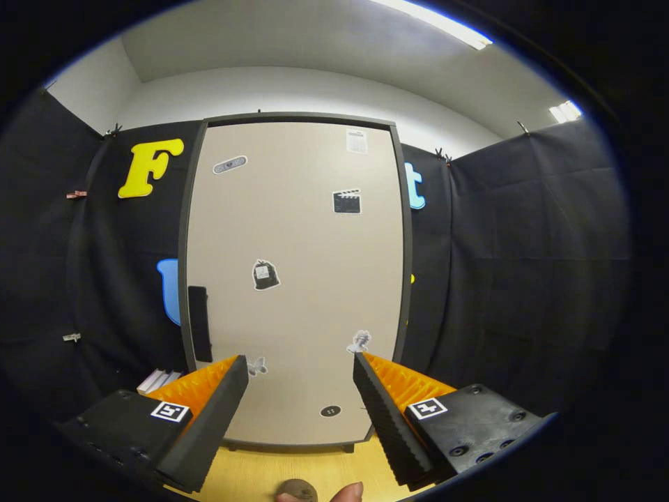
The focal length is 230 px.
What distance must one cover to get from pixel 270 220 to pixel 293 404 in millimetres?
372

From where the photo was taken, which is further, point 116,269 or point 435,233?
point 435,233

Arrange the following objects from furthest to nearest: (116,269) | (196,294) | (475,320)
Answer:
1. (475,320)
2. (116,269)
3. (196,294)

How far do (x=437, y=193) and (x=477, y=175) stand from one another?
9.97 inches

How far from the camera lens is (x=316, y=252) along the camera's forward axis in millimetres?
341

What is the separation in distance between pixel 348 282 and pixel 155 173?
0.910 m

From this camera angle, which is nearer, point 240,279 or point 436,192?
point 240,279

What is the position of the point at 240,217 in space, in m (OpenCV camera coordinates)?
(-0.142, -0.059, 0.324)

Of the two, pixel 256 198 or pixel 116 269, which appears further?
pixel 116 269

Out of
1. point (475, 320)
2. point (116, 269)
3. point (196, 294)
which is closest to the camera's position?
point (196, 294)

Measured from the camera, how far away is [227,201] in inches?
12.63

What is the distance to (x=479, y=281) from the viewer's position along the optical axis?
2.803 feet

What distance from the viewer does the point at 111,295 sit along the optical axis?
0.527 m

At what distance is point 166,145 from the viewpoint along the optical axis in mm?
680

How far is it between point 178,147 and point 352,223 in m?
0.878

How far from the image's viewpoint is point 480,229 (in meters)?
0.872

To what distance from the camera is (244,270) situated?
32.1 centimetres

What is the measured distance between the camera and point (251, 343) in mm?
315

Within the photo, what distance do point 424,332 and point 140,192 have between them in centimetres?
146.3

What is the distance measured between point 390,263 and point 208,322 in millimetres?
312

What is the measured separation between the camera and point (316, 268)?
339 millimetres

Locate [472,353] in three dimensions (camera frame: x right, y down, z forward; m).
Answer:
(0.649, 0.509, 0.792)

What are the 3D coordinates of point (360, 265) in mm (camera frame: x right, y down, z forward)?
(41, 25, 351)
